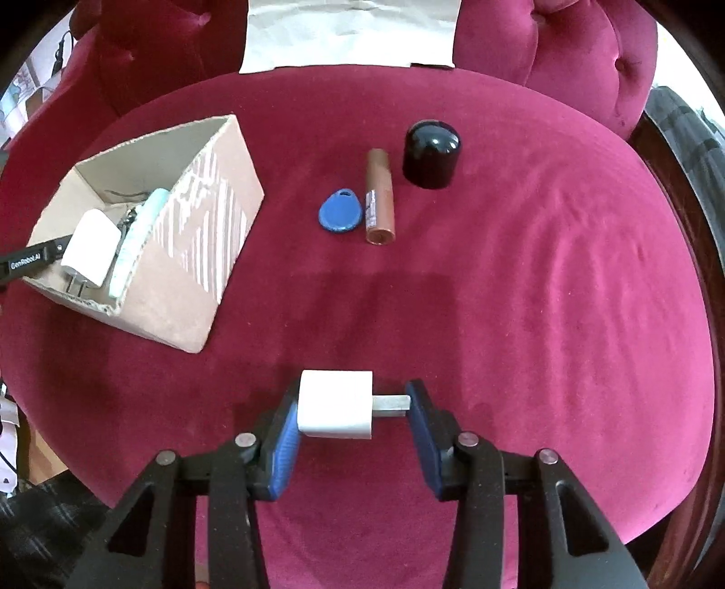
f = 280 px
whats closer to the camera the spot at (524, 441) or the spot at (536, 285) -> the spot at (524, 441)
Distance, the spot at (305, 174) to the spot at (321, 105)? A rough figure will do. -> approximately 4 in
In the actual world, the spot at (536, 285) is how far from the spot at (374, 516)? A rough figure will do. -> approximately 6 in
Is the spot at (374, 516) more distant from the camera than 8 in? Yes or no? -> no
